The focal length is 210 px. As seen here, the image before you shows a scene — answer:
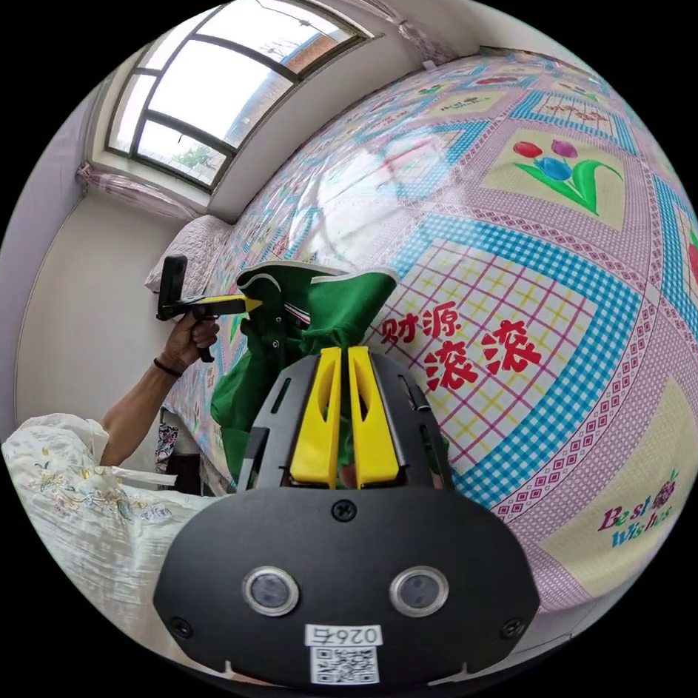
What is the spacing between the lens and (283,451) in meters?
0.064

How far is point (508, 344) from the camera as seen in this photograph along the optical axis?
0.138 meters

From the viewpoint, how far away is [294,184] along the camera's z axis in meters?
0.706

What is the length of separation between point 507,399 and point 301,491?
0.515 ft

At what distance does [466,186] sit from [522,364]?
0.229 m

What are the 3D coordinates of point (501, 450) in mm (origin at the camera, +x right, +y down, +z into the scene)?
(116, 76, 122)

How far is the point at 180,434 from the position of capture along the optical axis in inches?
69.82

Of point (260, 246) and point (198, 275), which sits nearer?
point (260, 246)

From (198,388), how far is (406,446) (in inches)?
40.82

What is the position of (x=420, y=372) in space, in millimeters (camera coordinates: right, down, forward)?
(66, 22, 186)

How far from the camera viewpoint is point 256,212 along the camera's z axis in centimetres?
107.1

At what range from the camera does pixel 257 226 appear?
87.3 cm

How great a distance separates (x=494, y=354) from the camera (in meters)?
0.145

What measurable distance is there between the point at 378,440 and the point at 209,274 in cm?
216.5

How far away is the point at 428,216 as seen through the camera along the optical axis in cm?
22.3

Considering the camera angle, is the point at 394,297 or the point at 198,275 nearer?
the point at 394,297

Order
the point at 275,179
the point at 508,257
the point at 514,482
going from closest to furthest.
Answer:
the point at 514,482 < the point at 508,257 < the point at 275,179

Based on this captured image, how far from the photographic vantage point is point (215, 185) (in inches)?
59.21

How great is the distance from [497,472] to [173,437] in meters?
2.627

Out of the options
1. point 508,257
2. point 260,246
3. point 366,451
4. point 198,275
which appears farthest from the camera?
point 198,275

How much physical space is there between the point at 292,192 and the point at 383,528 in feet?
3.141

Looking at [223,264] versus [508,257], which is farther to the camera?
[223,264]

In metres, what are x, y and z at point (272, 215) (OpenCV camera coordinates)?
(-0.326, -0.571, 0.751)
